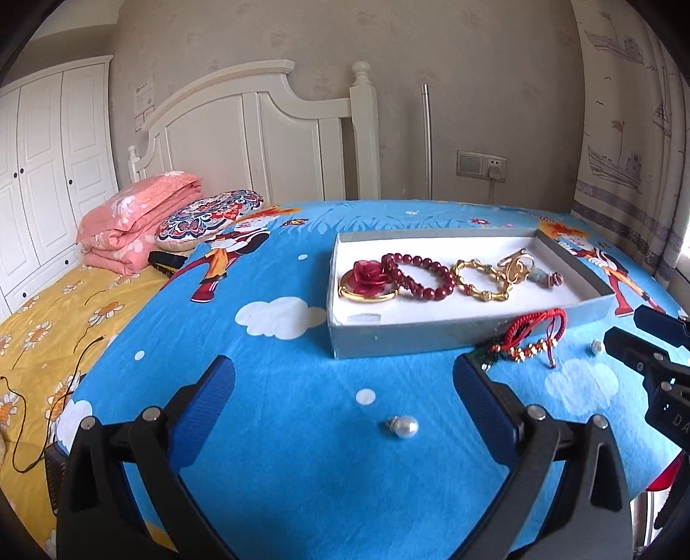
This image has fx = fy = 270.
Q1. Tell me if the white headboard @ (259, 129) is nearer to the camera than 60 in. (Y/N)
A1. Y

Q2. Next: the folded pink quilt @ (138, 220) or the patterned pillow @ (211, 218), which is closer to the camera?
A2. the patterned pillow

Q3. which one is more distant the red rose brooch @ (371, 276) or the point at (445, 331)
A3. the red rose brooch @ (371, 276)

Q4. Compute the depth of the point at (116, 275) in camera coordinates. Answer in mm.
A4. 787 mm

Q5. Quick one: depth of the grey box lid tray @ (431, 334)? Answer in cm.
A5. 17.7 cm

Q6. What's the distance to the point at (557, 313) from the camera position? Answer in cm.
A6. 16.1 cm

